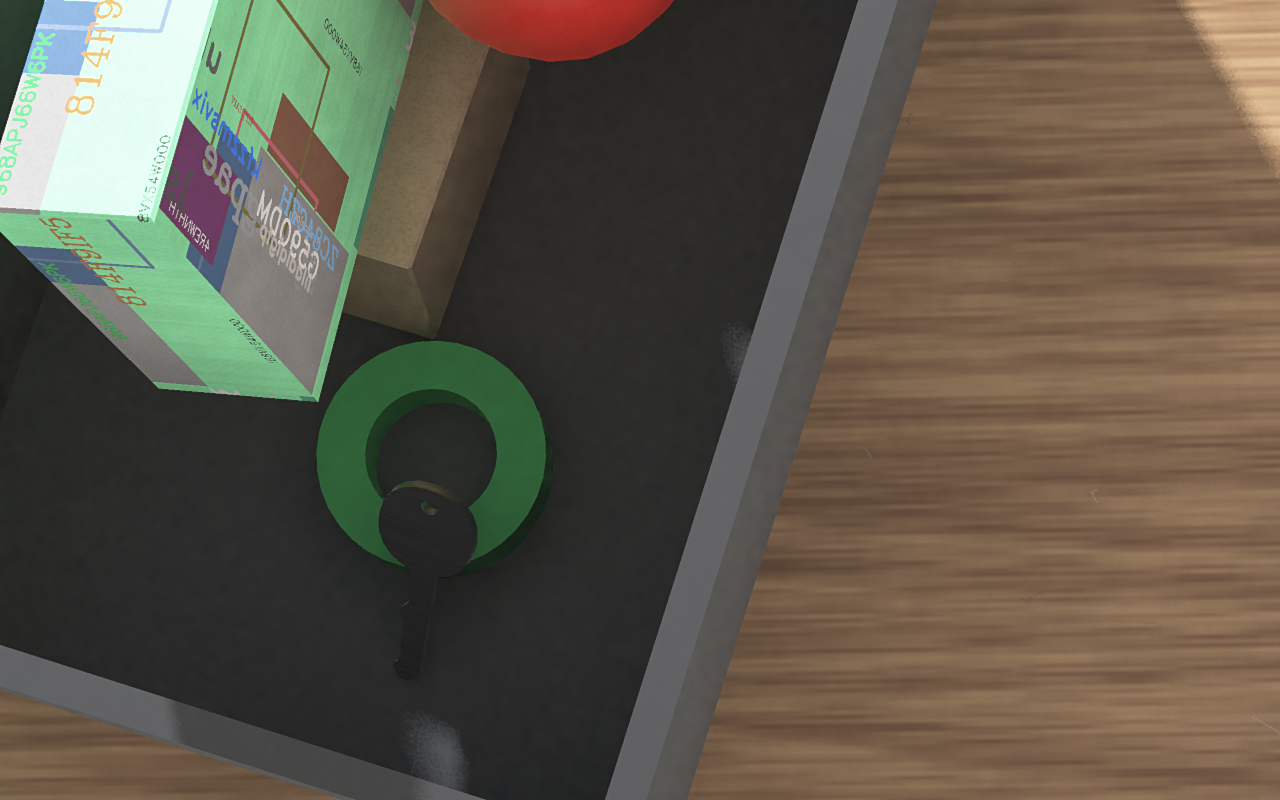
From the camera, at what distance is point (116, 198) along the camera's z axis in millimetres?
630

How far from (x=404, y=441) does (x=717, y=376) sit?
0.08 metres

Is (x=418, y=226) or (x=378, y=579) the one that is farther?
(x=378, y=579)

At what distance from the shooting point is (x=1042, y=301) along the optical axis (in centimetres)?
79.9

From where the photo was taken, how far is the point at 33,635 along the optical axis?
797 mm

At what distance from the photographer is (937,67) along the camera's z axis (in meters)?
0.81

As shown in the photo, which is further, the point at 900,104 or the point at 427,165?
the point at 900,104

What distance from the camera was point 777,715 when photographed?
2.575ft

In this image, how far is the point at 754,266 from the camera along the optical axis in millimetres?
802

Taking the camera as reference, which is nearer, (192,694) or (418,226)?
(418,226)

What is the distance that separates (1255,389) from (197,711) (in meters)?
0.28

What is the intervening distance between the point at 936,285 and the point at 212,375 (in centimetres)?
19.6

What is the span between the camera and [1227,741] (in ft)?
2.55

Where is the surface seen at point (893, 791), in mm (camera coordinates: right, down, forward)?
(61, 94, 780)

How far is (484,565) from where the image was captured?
789 mm

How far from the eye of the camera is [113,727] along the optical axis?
79.5 centimetres

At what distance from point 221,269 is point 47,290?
17.2 cm

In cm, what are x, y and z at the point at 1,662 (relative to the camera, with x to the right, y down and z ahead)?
(-13.4, 5.5, 67.8)

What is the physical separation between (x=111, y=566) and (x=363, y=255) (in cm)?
11.5

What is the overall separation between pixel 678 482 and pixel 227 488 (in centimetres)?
11.2

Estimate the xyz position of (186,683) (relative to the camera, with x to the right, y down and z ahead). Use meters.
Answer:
(-0.111, 0.069, 0.793)
